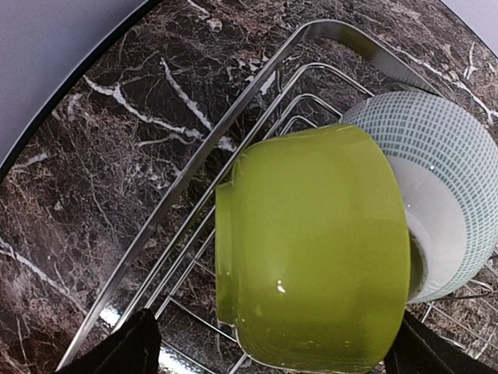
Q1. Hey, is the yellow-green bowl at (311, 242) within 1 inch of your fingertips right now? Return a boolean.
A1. False

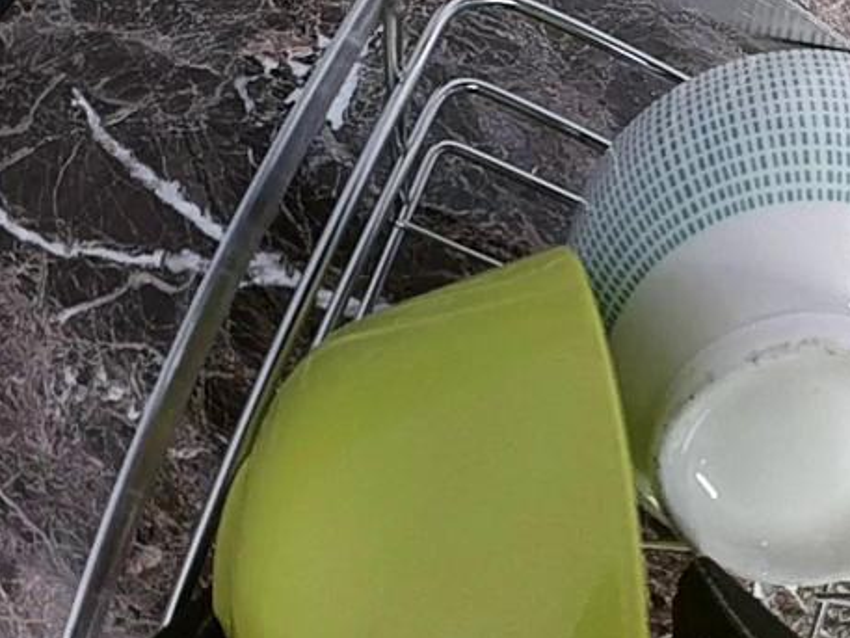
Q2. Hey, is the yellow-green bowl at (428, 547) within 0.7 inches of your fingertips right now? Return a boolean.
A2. False

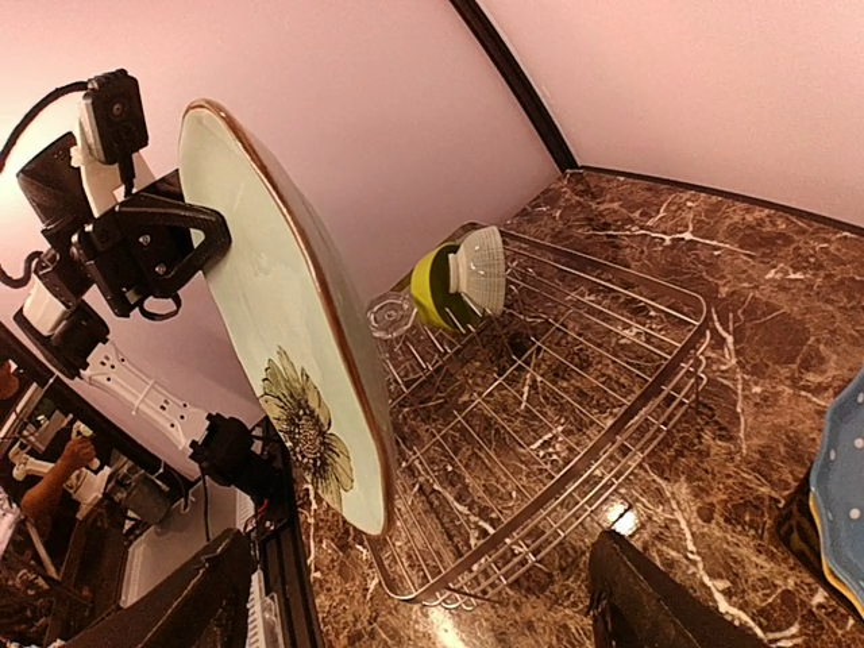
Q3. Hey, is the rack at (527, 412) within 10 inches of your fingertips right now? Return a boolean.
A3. False

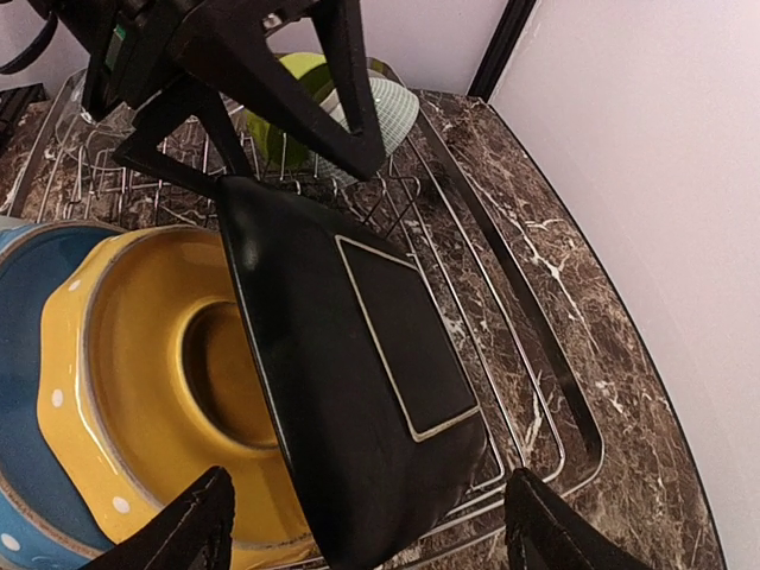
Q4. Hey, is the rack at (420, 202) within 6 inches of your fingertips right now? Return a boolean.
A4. False

